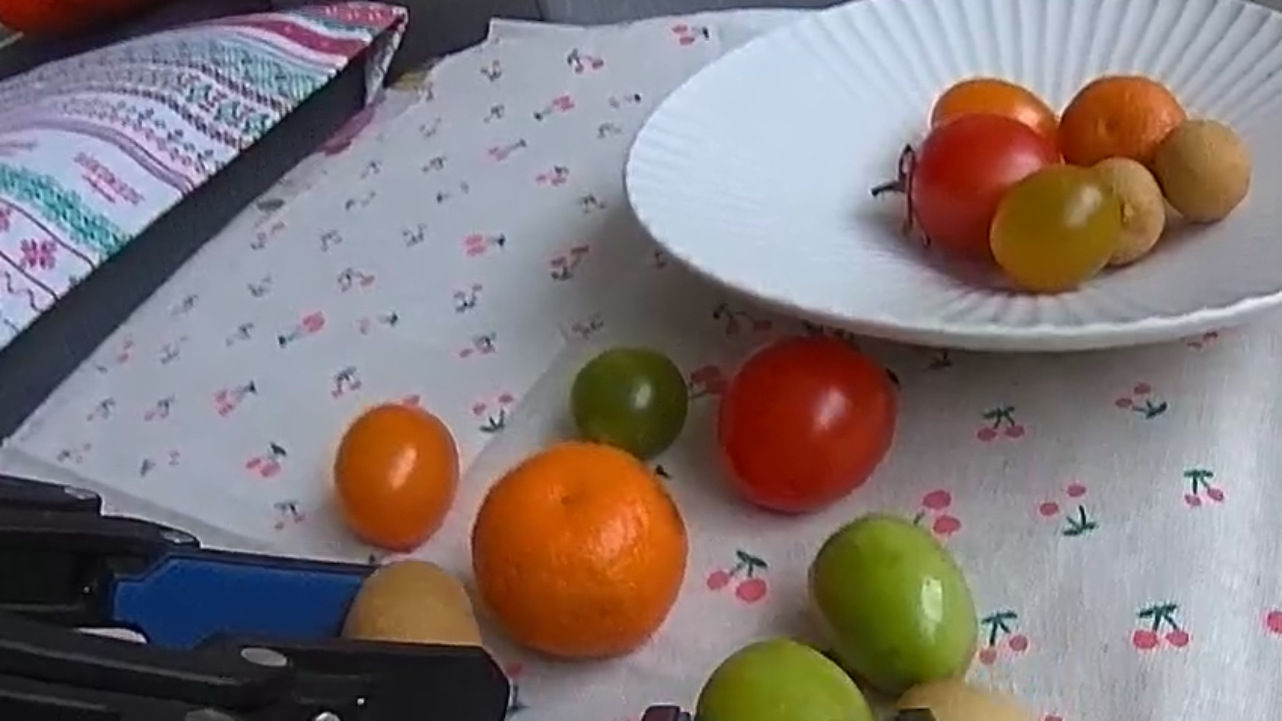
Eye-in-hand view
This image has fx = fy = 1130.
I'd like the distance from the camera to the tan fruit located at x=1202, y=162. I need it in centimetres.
25.4 centimetres
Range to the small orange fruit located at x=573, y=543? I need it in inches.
7.8 inches
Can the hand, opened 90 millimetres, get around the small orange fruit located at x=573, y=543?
yes
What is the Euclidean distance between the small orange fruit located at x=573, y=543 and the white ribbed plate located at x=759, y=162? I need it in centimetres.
14.8 centimetres
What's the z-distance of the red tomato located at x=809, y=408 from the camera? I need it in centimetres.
22.6 centimetres
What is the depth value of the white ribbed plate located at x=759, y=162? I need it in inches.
12.0 inches
